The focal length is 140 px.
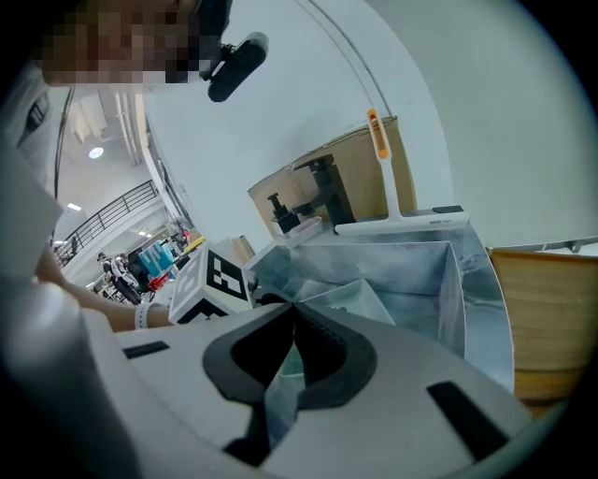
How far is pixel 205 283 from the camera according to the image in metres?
0.100

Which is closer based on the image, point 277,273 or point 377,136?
point 377,136

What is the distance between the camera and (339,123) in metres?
0.286

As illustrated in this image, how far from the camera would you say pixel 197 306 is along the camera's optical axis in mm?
96

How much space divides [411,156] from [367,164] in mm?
96

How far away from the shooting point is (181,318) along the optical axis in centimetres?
9.5

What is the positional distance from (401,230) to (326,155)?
0.648 feet

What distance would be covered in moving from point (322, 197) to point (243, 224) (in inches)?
29.23

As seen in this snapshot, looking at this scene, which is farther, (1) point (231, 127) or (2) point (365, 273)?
(1) point (231, 127)

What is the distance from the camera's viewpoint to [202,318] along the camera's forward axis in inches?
3.96

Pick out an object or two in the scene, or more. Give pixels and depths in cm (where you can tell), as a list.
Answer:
- sink (486, 291)
- pan (360, 302): 27.9 cm

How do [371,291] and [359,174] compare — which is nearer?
[371,291]

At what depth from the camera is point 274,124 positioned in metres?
0.382

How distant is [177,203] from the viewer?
311.1cm

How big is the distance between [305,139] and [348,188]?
0.192 meters

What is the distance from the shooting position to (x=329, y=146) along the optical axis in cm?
30.9

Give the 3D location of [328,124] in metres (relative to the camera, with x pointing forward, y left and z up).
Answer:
(0.302, -0.077, 0.288)

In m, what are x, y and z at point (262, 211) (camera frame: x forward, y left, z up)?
(0.641, 0.171, 0.119)
